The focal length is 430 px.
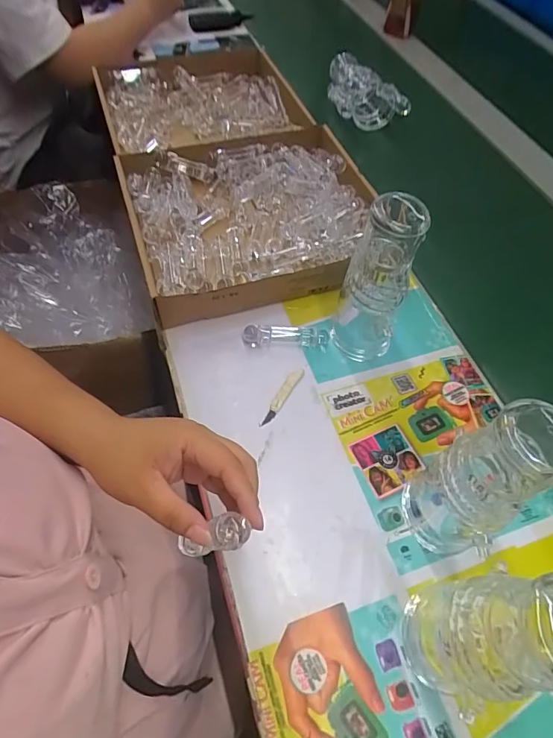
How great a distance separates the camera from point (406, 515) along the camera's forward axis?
0.403m

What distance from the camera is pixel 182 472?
0.329 m

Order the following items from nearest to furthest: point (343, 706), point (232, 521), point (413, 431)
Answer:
1. point (232, 521)
2. point (343, 706)
3. point (413, 431)

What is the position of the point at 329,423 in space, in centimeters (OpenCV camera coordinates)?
(5.5, 5.7, 45.1)

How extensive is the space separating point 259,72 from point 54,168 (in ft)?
1.844

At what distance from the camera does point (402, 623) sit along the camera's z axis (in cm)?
35.9

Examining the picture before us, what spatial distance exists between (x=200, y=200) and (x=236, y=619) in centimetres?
51.5

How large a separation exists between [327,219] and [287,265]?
0.078m

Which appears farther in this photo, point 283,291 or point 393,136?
point 393,136

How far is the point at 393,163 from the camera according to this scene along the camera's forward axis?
938mm

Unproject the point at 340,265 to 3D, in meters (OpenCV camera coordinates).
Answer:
(0.075, -0.122, 0.504)

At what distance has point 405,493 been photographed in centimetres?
41.6

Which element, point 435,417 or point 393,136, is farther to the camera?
point 393,136

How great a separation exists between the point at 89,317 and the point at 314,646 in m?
0.609

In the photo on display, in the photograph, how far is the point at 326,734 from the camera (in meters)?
0.317

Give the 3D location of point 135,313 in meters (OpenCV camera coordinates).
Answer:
(-0.245, -0.096, 0.743)

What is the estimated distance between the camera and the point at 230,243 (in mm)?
569

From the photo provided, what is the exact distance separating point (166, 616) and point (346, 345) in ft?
1.067

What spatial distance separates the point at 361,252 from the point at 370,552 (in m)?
0.290

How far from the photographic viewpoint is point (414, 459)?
1.425ft

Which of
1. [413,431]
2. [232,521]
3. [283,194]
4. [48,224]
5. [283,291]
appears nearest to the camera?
[232,521]

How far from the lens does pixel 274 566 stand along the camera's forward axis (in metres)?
0.378
